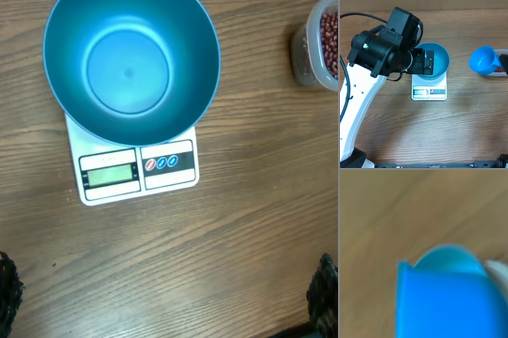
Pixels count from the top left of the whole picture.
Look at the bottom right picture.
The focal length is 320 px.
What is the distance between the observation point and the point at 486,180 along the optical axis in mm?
545

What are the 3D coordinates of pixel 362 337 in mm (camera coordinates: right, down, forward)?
(-142, 192, 732)

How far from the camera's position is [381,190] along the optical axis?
2.301ft

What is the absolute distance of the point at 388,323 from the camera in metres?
0.669

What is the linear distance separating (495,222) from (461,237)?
0.070 m

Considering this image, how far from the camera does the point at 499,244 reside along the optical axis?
49.4 centimetres

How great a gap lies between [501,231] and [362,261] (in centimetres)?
41.8

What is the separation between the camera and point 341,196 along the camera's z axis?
69.6cm

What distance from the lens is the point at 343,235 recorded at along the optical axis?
82.1 cm

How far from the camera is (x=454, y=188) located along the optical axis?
600 mm

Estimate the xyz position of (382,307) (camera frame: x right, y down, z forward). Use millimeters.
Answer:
(-92, 117, 697)

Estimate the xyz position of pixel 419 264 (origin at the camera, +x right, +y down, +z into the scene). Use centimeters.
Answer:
(-0.8, 1.6, 46.6)

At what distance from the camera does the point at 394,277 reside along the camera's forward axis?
68.8 cm

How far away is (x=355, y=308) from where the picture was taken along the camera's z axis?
2.573ft
